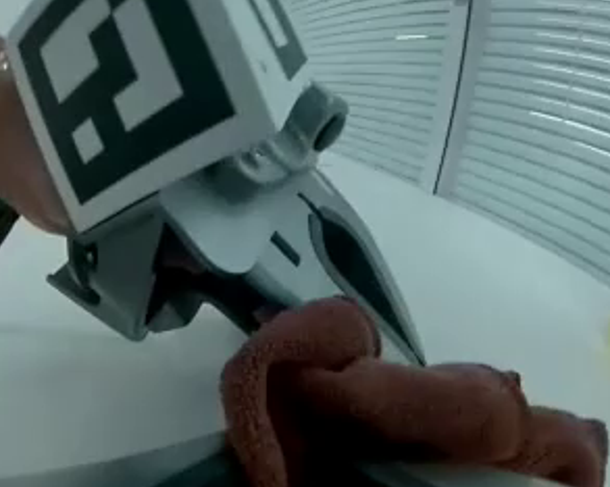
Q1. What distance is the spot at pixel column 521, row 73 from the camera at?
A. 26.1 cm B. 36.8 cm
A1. B. 36.8 cm

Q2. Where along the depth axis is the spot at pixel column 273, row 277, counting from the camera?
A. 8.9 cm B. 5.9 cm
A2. A. 8.9 cm

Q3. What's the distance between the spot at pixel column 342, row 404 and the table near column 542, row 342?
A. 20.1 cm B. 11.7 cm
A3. A. 20.1 cm

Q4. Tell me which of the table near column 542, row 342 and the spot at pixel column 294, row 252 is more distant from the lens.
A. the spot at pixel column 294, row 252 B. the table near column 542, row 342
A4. B. the table near column 542, row 342

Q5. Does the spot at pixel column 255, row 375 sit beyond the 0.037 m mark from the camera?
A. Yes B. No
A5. A. Yes

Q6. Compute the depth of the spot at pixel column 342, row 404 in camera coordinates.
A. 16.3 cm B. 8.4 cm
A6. B. 8.4 cm

